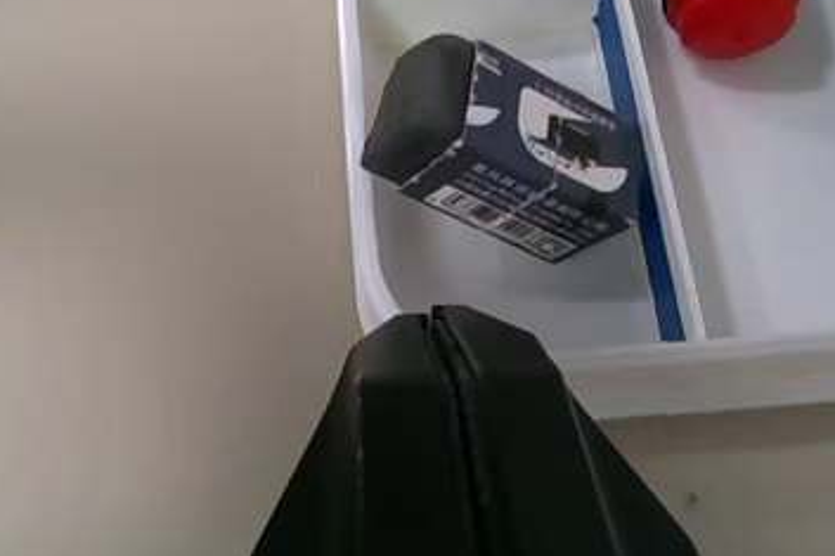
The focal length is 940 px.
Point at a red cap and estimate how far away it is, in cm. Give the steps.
Position in the image: (734, 5)
Opposite edges: (668, 5), (798, 5)
Span in pixels = 798 - 668 = 130 px
Actual span: about 1.6 cm
Depth = focal length * actual span / span in pixels = 940 * 1.6 / 130 = 11.6 cm
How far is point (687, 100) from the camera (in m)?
0.130
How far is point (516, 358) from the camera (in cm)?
8.4
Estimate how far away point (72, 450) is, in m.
0.121
